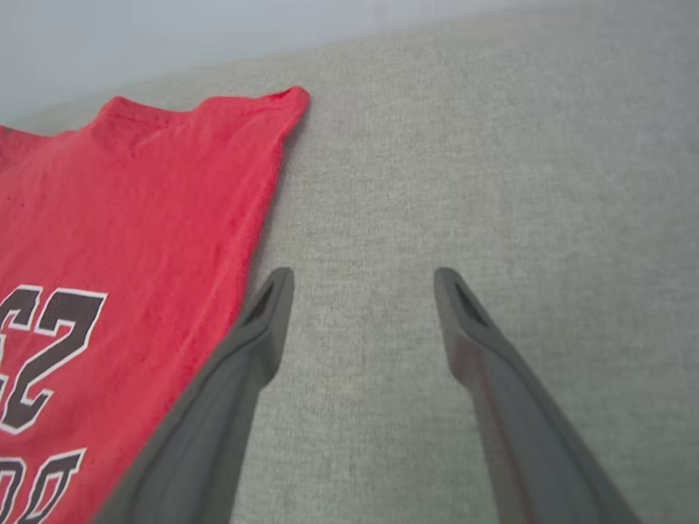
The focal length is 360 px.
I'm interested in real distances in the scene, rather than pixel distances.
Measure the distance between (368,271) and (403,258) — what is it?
1.8 cm

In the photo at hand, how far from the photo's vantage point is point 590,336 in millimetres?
141

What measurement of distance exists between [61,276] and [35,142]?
0.525ft

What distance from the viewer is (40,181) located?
0.274 meters

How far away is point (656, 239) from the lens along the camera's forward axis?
0.149 meters

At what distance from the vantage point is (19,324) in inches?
8.72

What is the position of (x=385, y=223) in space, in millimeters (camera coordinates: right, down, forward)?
(19, -20, 183)

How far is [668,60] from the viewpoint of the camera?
0.188 meters

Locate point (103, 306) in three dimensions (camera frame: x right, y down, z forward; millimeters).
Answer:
(-143, 26, 208)

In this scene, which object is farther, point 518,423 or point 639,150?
point 639,150

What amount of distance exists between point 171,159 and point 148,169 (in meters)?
0.018

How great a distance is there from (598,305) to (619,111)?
0.112m

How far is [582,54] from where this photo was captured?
20.3 cm

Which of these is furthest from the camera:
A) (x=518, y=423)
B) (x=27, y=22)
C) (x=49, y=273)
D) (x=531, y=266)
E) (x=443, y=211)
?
(x=27, y=22)

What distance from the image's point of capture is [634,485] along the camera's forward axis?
0.395 ft

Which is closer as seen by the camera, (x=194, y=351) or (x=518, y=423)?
(x=518, y=423)

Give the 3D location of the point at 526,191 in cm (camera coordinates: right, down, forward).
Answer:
(8.8, -3.5, 17.2)

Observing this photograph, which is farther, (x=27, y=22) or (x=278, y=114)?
(x=27, y=22)

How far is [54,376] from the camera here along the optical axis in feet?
0.651

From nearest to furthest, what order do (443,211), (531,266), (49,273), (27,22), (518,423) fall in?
(518,423) < (531,266) < (443,211) < (49,273) < (27,22)

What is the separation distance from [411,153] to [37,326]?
0.810 ft

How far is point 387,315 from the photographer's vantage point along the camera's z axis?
0.538ft

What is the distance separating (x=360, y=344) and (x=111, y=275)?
0.529 feet
